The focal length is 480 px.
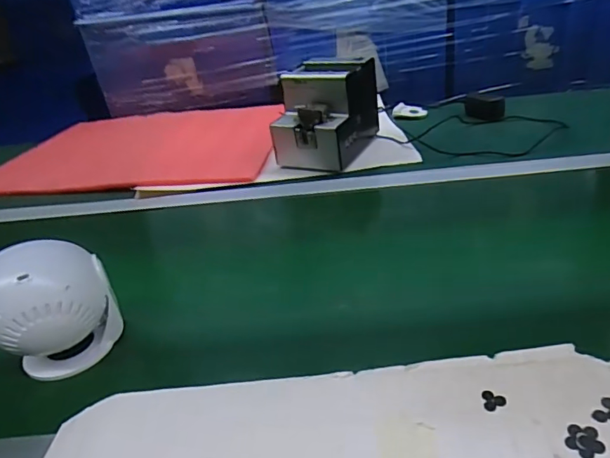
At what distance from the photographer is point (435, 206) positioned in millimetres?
1284

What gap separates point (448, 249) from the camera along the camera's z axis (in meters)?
1.289

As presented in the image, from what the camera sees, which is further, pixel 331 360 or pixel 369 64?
pixel 331 360

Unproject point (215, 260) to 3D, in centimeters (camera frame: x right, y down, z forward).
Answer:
(-24.2, 8.7, 133.2)

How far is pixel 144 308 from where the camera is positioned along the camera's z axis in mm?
1296

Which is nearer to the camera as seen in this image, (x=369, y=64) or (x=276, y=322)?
(x=369, y=64)

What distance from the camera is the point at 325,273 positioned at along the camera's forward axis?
136.7 cm

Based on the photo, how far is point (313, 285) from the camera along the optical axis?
1.376 metres

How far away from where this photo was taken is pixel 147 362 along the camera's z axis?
1.325m

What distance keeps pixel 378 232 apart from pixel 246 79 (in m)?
0.522

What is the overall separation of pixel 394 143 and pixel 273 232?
0.544m

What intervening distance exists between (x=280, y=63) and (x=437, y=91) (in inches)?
14.92

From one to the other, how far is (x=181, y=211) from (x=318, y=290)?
1.415ft

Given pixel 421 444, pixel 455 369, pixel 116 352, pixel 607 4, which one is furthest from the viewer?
pixel 116 352

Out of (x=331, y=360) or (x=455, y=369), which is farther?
(x=331, y=360)

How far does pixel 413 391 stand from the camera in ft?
1.303

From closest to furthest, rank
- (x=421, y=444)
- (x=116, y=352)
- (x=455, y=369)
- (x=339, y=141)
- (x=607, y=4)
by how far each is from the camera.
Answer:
(x=421, y=444) → (x=455, y=369) → (x=339, y=141) → (x=607, y=4) → (x=116, y=352)

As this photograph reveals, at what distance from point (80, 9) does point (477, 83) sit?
0.905m

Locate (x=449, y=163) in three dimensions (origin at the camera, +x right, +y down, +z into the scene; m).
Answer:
(0.239, -0.108, 0.782)

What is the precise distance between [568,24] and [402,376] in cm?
101.4

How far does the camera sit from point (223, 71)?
1.141 meters

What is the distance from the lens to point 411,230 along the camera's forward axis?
4.268ft

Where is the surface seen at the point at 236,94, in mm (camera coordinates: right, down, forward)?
(-161, -321, 1168)
